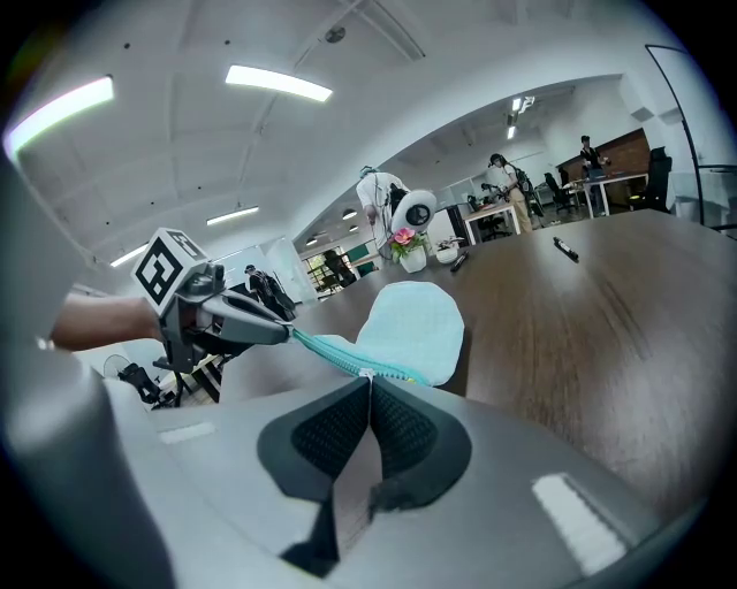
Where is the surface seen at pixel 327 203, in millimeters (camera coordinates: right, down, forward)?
(-987, -1998, 3575)

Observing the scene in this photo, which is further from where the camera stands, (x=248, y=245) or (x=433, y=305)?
(x=248, y=245)

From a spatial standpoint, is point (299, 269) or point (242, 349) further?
point (299, 269)

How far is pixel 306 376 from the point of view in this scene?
0.772ft

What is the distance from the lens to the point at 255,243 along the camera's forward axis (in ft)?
14.65

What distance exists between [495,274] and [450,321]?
18.9 cm

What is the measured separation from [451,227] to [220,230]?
18.466 feet

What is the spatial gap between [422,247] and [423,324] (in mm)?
400

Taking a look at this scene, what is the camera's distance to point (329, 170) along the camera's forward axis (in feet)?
10.22

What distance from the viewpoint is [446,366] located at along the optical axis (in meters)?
0.15

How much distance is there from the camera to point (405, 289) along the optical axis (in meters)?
0.22

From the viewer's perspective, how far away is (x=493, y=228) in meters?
3.14

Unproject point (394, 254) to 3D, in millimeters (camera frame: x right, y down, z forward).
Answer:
(70, -116, 525)

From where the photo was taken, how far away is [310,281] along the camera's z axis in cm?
527.4

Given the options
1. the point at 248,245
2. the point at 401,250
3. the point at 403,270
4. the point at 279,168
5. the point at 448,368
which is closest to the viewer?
the point at 448,368

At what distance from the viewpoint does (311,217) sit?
13.350ft

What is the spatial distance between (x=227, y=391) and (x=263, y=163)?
443.8cm

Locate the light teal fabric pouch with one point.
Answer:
(410, 326)
